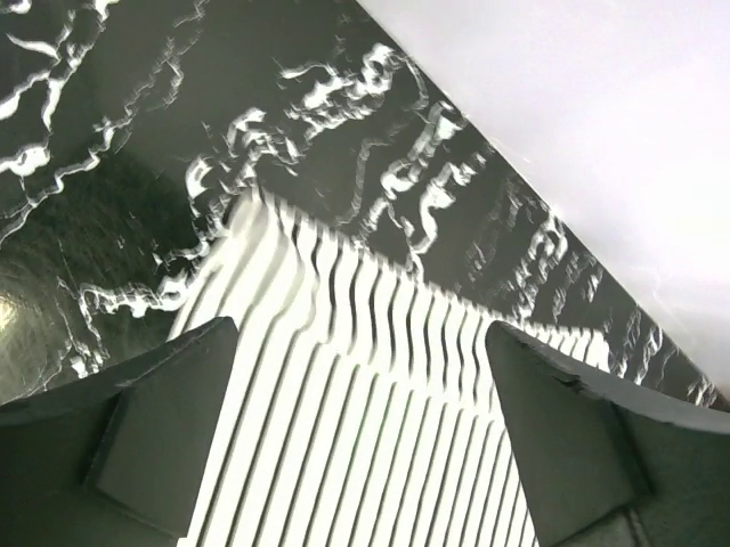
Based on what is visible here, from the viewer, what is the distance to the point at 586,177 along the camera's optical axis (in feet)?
1.258

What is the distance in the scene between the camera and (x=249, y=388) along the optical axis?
300 millimetres

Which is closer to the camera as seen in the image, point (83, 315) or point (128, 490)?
point (128, 490)

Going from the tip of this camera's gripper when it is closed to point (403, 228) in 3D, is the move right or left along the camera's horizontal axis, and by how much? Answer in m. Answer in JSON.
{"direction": "right", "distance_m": 0.031}

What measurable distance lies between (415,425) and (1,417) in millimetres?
330

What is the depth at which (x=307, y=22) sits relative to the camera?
12.81 inches

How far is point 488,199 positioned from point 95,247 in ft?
1.028

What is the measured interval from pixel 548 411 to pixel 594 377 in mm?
14

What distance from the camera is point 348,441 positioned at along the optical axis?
0.335m

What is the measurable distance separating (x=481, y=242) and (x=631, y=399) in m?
0.328

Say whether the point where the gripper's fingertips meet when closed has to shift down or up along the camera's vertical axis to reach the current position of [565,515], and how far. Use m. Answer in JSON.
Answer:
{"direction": "down", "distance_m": 0.031}

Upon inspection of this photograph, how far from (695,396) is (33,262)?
2.334 ft

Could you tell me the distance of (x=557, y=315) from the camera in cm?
44.8

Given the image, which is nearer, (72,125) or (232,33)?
(72,125)

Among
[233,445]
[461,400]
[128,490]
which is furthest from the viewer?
[461,400]

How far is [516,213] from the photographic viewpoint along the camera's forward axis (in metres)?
0.423

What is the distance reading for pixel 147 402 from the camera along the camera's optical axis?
0.091m

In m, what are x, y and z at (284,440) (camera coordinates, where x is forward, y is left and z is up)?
(0.311, 0.058, -0.114)

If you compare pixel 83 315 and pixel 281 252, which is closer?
pixel 83 315

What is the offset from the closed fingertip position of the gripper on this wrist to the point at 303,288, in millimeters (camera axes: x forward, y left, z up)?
(171, 43, 11)

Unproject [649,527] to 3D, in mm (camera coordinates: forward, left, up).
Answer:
(68, -44, -39)

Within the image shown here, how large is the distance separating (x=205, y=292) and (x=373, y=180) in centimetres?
15.2

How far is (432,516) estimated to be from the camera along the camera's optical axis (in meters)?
0.371

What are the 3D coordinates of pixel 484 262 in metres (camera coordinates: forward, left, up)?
(0.402, -0.106, 0.014)

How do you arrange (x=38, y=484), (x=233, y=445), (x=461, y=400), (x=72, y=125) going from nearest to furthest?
(x=38, y=484)
(x=72, y=125)
(x=233, y=445)
(x=461, y=400)

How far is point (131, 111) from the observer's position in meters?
0.270

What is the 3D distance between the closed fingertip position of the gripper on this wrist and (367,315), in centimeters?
19.6
